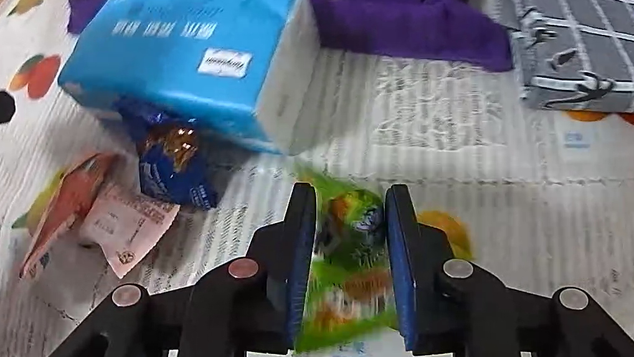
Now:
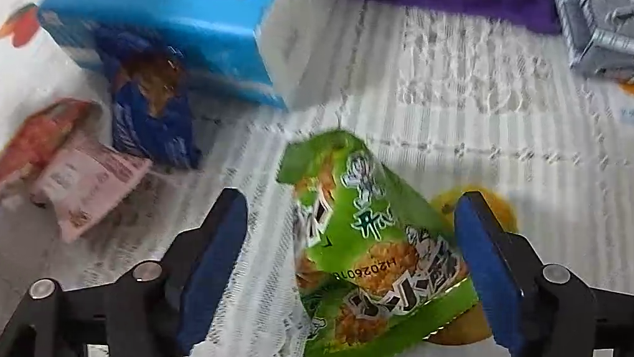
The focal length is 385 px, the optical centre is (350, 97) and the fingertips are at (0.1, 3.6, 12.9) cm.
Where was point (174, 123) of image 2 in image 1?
[194, 175]
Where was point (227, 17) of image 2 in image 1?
[229, 96]
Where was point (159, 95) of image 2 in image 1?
[180, 154]
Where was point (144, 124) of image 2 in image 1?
[171, 178]
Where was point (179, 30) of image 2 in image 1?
[191, 106]
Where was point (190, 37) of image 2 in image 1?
[201, 110]
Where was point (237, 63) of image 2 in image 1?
[241, 128]
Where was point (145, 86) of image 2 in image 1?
[168, 148]
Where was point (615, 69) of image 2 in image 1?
[558, 103]
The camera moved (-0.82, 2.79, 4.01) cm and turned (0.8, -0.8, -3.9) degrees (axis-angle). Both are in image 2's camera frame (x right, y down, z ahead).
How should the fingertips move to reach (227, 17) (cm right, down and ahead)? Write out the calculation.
Match in image 1: (229, 96)
Lens distortion: small
Corrected for the turn = (229, 96) rotated by (-0.8, 0.8, 3.9) degrees = (235, 93)
Parallax in y = 93 - 17 = 76 px
Pixels from centre = 93 - 97 = -4 px
Depth = (focal length * move down - pixels from centre * move ahead) / parallax = (385 * 2.79 - (-4) * 4.01) / 76 = (1074.15 - (-16.04)) / 76 = 1090.19 / 76 = 14.3 cm
Right of the camera: about -4.8 cm
Down from the camera: about -3.1 cm
From the fingertips = (right, down, depth) - fingertips = (-4.8, -3.1, 14.3) - (0.1, 3.6, 12.9) = (-4.9, -6.7, 1.4) cm
Between the fingers? no
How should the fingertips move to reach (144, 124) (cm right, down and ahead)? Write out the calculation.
Match in image 1: (171, 178)
Lens distortion: too large to triangulate
Estimated depth: about 14.9 cm
Right of the camera: about -8.9 cm
Down from the camera: about 1.2 cm
From the fingertips = (right, down, depth) - fingertips = (-8.9, 1.2, 14.9) - (0.1, 3.6, 12.9) = (-9.0, -2.4, 2.0) cm
Between the fingers? no
